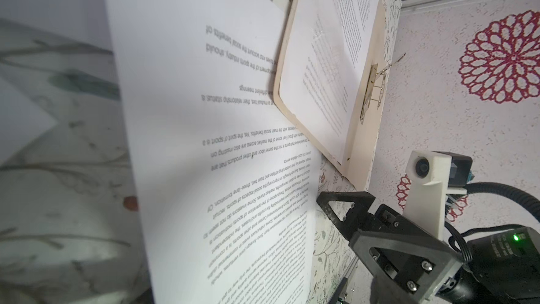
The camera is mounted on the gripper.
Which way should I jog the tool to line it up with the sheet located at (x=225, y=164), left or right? left
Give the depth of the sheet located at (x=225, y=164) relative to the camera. 4.7 in
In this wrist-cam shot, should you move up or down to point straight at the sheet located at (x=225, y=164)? up
